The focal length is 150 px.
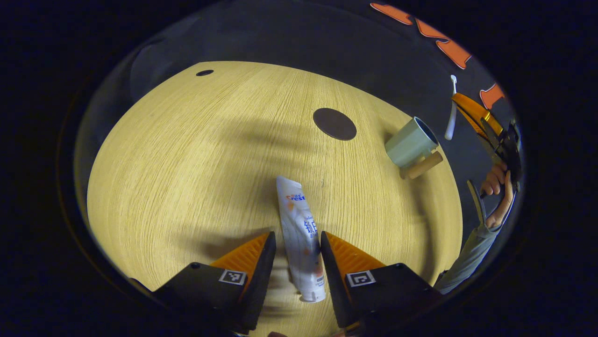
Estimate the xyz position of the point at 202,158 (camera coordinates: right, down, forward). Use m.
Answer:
(-0.137, -0.021, 0.183)

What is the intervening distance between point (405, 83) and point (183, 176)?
0.668m

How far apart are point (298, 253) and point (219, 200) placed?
118 mm

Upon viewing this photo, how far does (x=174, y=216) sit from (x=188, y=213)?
0.021 meters

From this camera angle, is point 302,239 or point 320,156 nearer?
point 302,239

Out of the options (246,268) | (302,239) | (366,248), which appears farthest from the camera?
(366,248)

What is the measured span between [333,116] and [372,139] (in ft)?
0.363

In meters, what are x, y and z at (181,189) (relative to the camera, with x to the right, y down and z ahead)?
(-0.155, 0.027, 0.152)

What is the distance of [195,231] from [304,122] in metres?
0.275

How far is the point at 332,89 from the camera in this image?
0.389 m

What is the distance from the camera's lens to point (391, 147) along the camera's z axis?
11.54 inches

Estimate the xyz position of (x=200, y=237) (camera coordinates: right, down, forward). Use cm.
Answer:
(-11.7, 8.9, 13.4)

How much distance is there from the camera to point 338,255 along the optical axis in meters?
0.098

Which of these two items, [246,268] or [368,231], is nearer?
[246,268]

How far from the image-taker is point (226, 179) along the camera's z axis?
18.1 cm

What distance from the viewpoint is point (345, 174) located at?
0.246 m

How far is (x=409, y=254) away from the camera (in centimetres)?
19.8

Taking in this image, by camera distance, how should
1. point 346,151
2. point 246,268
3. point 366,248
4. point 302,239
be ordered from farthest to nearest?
point 346,151 → point 366,248 → point 302,239 → point 246,268

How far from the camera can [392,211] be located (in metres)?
0.239

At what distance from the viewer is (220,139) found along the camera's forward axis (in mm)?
206

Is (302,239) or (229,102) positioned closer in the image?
(302,239)

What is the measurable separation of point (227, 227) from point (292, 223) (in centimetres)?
7.9

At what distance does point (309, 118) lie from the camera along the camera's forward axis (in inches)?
11.31
